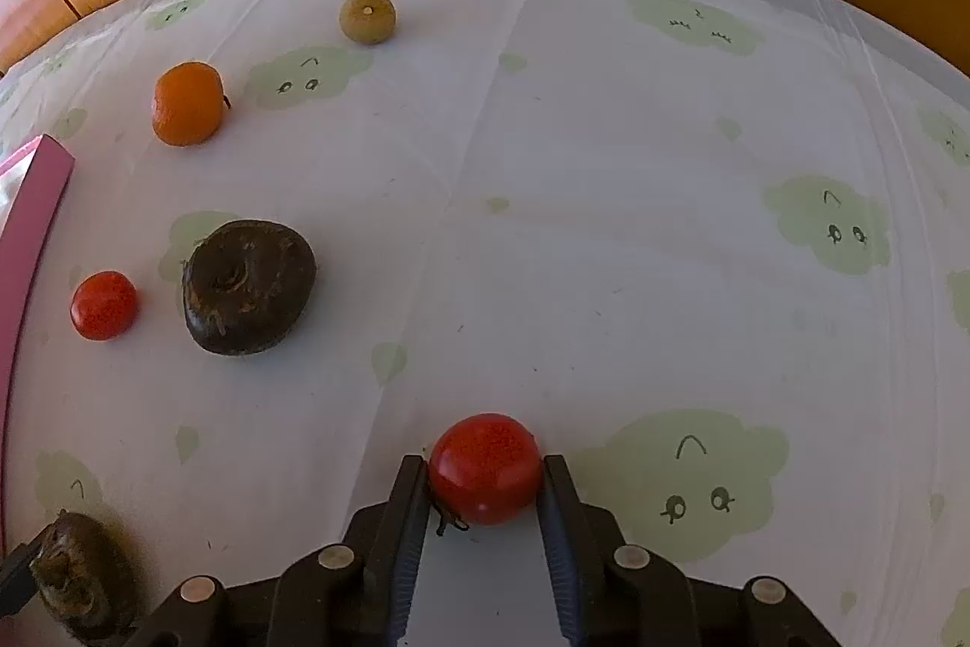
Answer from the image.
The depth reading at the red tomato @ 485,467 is 105 mm.
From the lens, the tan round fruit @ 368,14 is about 159 mm away.
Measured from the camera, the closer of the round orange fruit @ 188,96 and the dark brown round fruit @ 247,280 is the dark brown round fruit.
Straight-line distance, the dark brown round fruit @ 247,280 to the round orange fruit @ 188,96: 104 mm.
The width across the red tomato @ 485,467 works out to 27 mm.
